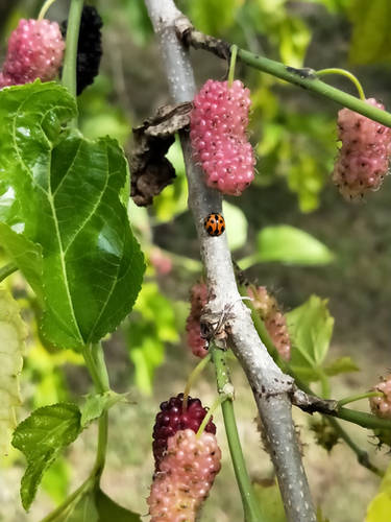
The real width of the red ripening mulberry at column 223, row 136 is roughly 12mm.
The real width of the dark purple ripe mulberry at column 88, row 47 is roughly 10mm.
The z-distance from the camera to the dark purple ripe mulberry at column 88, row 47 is 299mm.
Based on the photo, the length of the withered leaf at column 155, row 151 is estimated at 25mm.
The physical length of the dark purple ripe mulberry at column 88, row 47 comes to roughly 23mm.
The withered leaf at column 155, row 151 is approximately 11mm in width.
